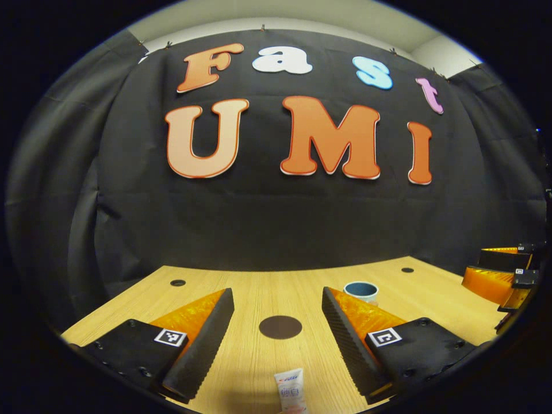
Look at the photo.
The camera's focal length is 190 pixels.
Question: I'm trying to tell which is farther from the camera, the dark round coaster @ (280, 326) or the wooden desktop @ (255, 287). Return JSON.
Answer: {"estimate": "wooden desktop"}

Question: distance camera the cup @ (360, 291)
(in m) Return JSON.
Answer: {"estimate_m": 0.323}

Question: The black cloth wall @ (279, 218) — depth, in m? Return JSON.
Answer: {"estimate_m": 0.629}

Question: What's the as-the-crow-flies distance from the dark round coaster @ (280, 326) to the cup @ (360, 291), in m? Return JSON.
Answer: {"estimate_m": 0.192}

